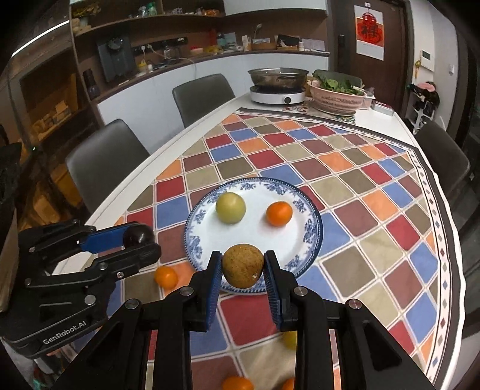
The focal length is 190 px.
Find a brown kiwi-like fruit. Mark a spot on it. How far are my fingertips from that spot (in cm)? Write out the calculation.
Where the fingertips would meet: pixel (244, 257), depth ≈ 12.9 cm
Brown kiwi-like fruit: pixel (242, 262), depth ≈ 10.5 cm
Ahead = object depth - fingertip depth = 10.5 - 12.9 = -2.4 cm
Right of the fingertips ≈ -0.1 cm
Down from the fingertips ≈ -0.4 cm
Distance = √(ahead² + right² + down²) = √((-2.4)² + (-0.1)² + (-0.4)²) = 2.4 cm
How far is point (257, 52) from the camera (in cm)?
139.1
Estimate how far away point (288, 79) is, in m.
0.563
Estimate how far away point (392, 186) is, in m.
0.321
